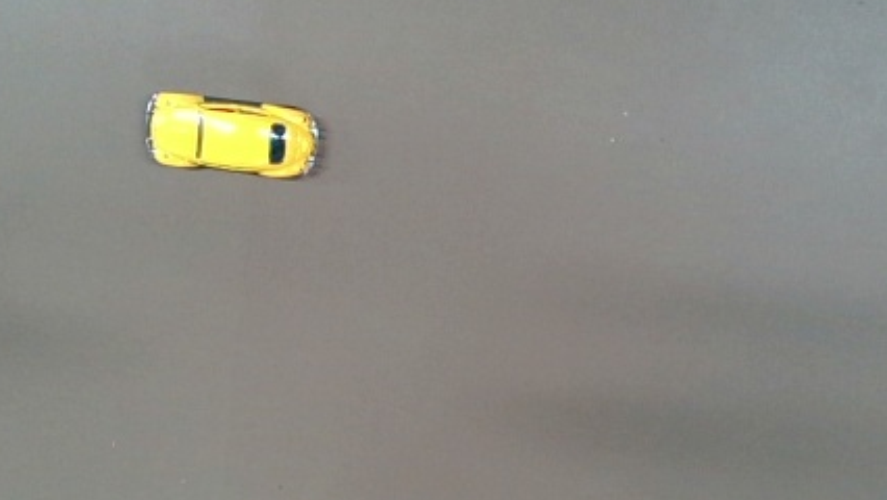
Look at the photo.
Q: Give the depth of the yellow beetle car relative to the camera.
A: 20.1 in
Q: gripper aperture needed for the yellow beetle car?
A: 1.7 in
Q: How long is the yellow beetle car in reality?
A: 4.4 in
